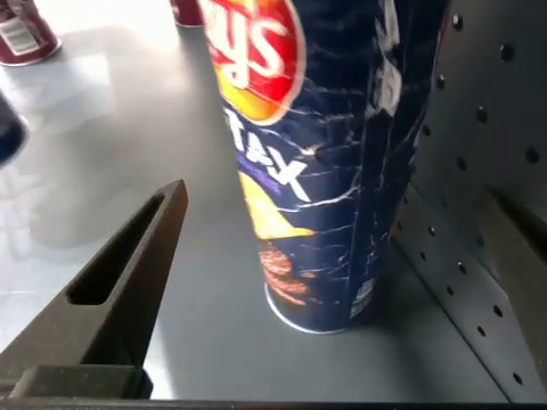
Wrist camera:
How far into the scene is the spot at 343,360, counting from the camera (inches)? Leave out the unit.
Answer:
7.9
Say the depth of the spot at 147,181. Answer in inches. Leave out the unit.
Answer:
11.7
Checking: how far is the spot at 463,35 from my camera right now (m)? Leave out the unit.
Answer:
0.127
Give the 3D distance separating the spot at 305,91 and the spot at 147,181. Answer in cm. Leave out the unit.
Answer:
23.3
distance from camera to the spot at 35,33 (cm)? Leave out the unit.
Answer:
41.1
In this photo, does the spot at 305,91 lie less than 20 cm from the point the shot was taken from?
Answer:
Yes
